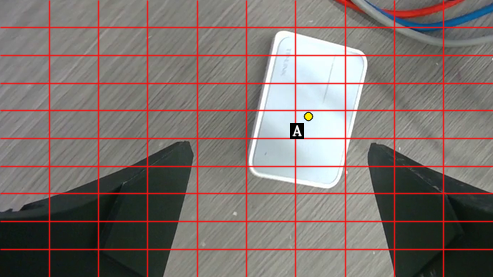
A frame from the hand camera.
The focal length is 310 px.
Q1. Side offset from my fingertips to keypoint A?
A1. 20 millimeters right

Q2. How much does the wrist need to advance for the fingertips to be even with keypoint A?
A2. 57 millimeters

